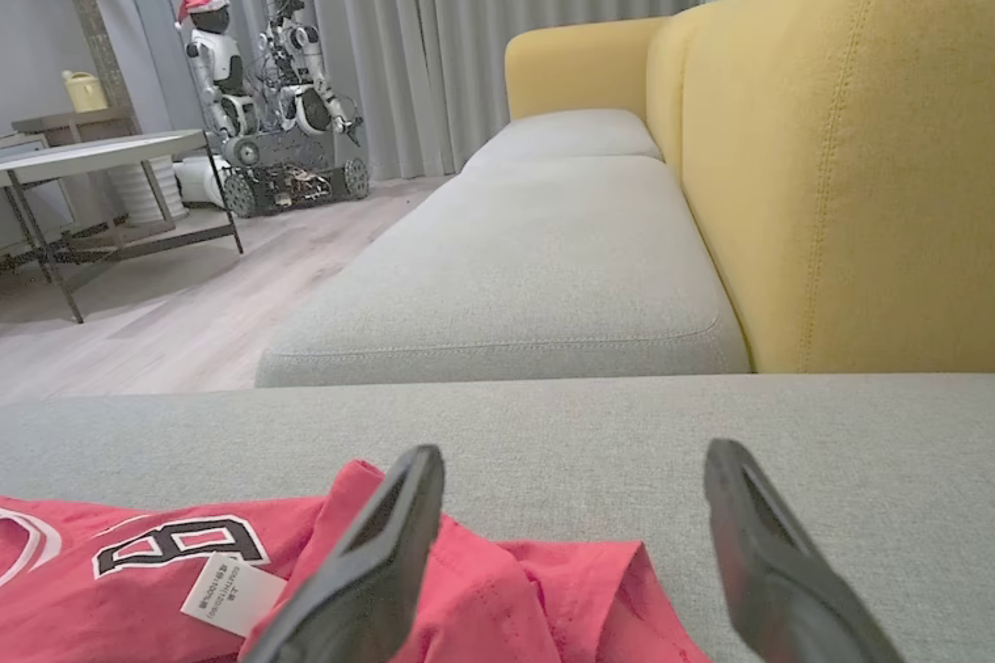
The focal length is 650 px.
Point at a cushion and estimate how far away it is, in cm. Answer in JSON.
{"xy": [538, 278], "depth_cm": 77.1}
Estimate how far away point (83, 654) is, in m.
0.234
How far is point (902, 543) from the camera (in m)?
0.313
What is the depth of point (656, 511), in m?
0.343
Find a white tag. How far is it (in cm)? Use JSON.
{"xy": [234, 592], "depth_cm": 26.2}
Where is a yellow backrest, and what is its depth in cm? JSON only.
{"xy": [934, 98], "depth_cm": 49.7}
